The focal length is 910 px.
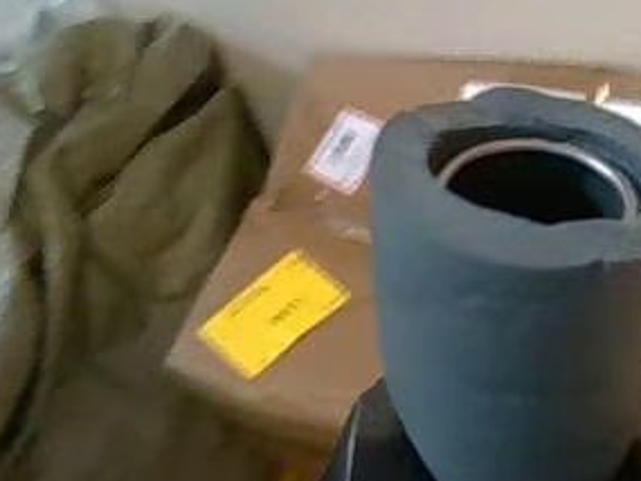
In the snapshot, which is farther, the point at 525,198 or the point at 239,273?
the point at 239,273

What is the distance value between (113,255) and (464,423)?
25.76 inches

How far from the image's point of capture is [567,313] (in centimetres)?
6.1

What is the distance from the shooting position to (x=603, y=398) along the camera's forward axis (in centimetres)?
6.8

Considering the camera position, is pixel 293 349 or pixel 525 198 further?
pixel 293 349

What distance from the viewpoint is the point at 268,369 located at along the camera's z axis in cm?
65.1

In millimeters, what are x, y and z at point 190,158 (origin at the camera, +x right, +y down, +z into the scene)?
(-105, -67, 766)

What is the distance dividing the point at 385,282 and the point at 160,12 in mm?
766

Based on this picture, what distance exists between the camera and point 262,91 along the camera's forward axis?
85.3 centimetres

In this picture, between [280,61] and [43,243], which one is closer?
[43,243]

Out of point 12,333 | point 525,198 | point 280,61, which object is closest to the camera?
point 525,198

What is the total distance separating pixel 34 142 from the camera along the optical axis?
0.660 meters

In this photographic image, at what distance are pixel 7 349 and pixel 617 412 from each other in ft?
2.062

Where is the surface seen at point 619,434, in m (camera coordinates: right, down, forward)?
(0.025, 0.016, 0.073)

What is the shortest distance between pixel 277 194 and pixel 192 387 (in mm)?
167

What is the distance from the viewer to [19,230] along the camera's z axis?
652 mm

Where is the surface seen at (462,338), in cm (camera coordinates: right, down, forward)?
(1.0, 0.7, 6.6)

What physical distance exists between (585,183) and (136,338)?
0.658 m

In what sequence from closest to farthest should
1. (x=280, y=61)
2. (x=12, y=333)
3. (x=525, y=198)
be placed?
(x=525, y=198) < (x=12, y=333) < (x=280, y=61)

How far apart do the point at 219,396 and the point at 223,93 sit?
28.5cm

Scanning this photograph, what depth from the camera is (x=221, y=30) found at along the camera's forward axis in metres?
0.799

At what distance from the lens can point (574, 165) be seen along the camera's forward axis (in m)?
0.074

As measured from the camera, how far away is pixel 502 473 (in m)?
0.073
